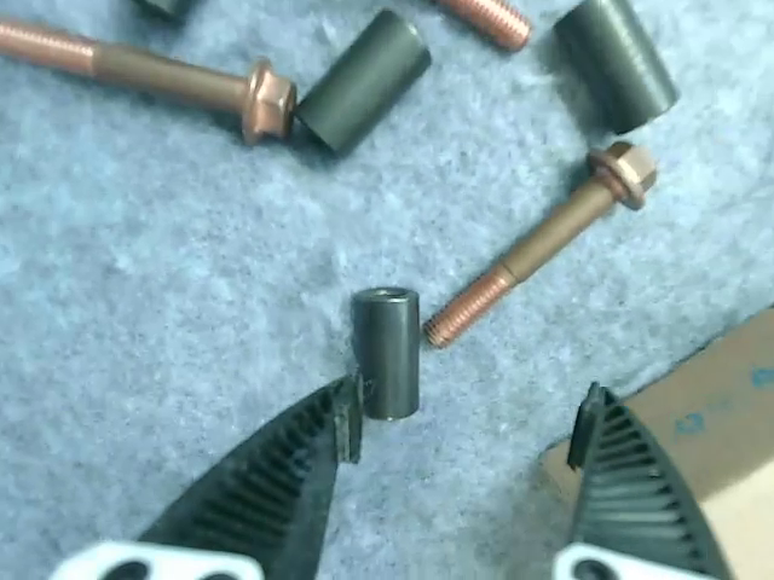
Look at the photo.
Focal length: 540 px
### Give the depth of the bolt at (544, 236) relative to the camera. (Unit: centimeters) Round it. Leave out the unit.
15

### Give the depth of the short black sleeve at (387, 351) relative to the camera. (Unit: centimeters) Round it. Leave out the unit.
15

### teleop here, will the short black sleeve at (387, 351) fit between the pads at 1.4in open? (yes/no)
yes

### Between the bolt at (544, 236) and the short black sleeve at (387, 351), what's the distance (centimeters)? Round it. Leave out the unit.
5

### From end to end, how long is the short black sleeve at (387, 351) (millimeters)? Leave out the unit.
37

